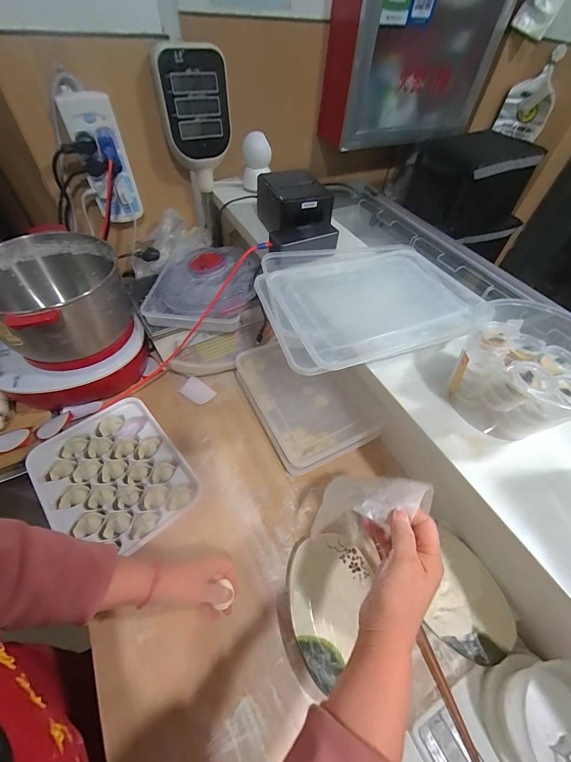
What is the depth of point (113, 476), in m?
0.56
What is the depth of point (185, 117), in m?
0.67
